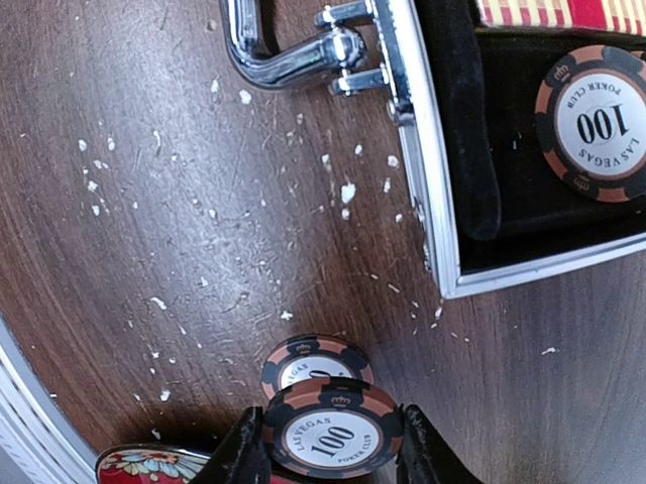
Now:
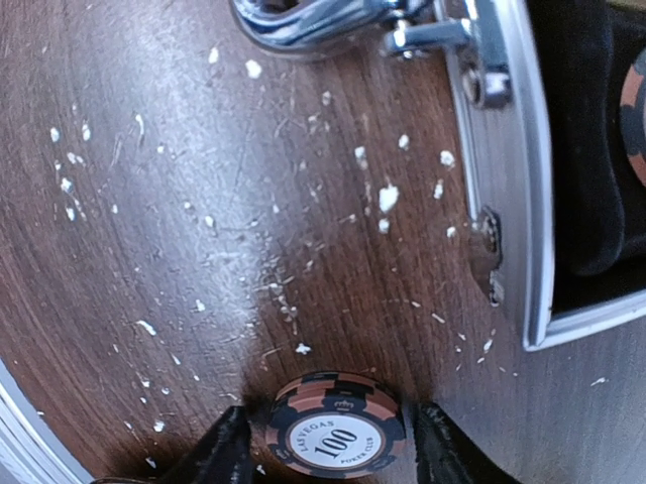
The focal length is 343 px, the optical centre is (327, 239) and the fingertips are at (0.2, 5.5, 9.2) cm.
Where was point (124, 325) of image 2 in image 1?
[139, 302]
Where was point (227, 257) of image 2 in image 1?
[226, 241]
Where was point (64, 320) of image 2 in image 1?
[84, 302]
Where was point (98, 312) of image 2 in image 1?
[116, 292]
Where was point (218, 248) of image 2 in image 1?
[219, 234]
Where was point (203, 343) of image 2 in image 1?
[206, 314]
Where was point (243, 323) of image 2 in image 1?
[238, 295]
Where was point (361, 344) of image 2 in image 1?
[333, 310]
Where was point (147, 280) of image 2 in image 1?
[161, 263]
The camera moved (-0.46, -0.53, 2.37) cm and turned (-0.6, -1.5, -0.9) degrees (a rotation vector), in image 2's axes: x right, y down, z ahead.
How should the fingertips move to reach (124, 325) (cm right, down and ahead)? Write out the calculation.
Match in image 1: (139, 302)
Lens distortion: too large to triangulate
Depth: about 8.9 cm
Right of the camera: about -6.2 cm
Down from the camera: about 2.6 cm
From the fingertips = (right, down, depth) - fingertips = (-6.2, 2.6, 8.9) - (0.2, 5.5, 9.2) = (-6.4, -2.9, -0.3) cm
Between the fingers? no
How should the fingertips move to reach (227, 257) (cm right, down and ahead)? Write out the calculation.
Match in image 1: (226, 241)
Lens distortion: small
Without the rotation = (226, 241) rotated by (0.6, 1.5, 0.9) degrees = (236, 236)
Parallax in y = 236 - 257 = -21 px
Pixels from centre = 236 - 239 = -3 px
Depth = (focal length * move down - pixels from centre * move ahead) / parallax = (343 * (-0.53) - (-3) * 2.37) / (-21) = (-181.79 - (-7.11)) / (-21) = -174.68 / (-21) = 8.3 cm
Right of the camera = (x - centre x) * depth / focal length = (227 - 327) * 8.3 / 343 = -2.4 cm
Down from the camera = (y - centre y) * depth / focal length = (257 - 239) * 8.3 / 343 = 0.4 cm
From the fingertips = (right, down, depth) - fingertips = (-2.4, 0.4, 8.3) - (0.2, 5.5, 9.2) = (-2.6, -5.1, -0.9) cm
Between the fingers? no
